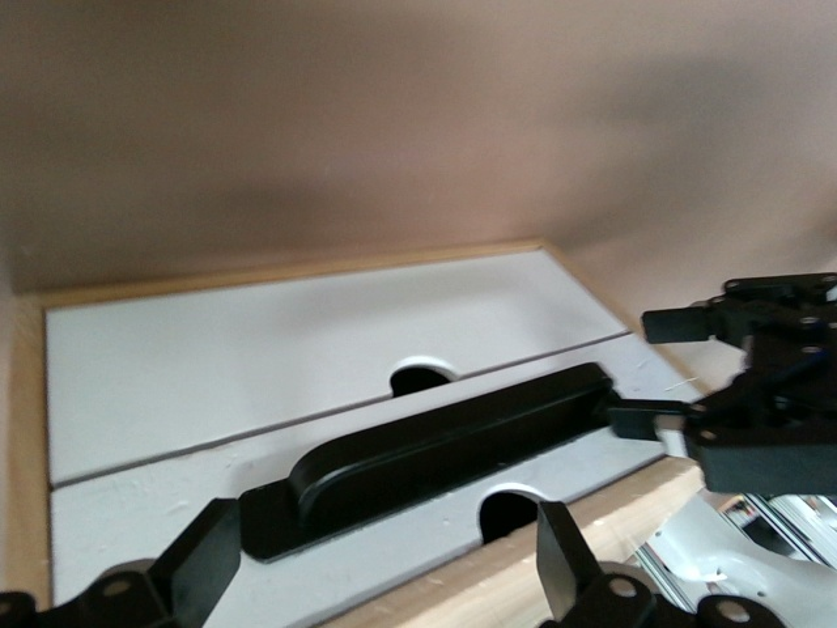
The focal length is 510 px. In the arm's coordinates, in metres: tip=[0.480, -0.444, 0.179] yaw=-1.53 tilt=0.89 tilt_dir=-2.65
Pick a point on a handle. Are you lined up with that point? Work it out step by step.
Handle: at (445, 450)
Where the gripper would land if lowered straight down: (238, 208)
Offset right in the image ≈ 0.036 m
Offset up in the image ≈ -0.032 m
Image right, in the arm's axes = (cos(yaw), sin(yaw)) = (cos(-1.53), sin(-1.53)) = (0.041, -0.999)
Image up, in the arm's axes = (-sin(yaw), cos(yaw)) = (0.999, 0.041)
Move = offset right · image right + offset up · image up = 0.036 · (0.041, -0.999) + (-0.032) · (0.999, 0.041) = (-0.030, -0.037) m
Goal = tip + move = (0.480, -0.444) + (-0.030, -0.037) = (0.450, -0.481) m
Length of the move = √((-0.030)² + (-0.037)²) = 0.048 m
Lined up (within 0.02 m)? 0.048 ≥ 0.02, so no
